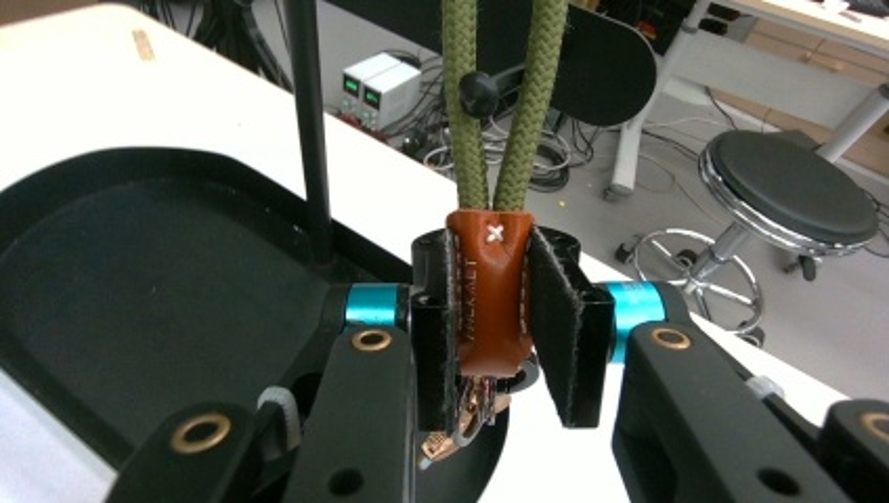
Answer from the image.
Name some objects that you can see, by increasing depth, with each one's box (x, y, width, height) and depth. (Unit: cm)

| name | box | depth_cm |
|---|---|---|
| black tray | [0, 149, 505, 352] | 25.0 |
| black round stool | [623, 130, 256, 205] | 82.8 |
| white power supply | [342, 52, 58, 65] | 133.1 |
| white power supply | [359, 63, 62, 67] | 135.9 |

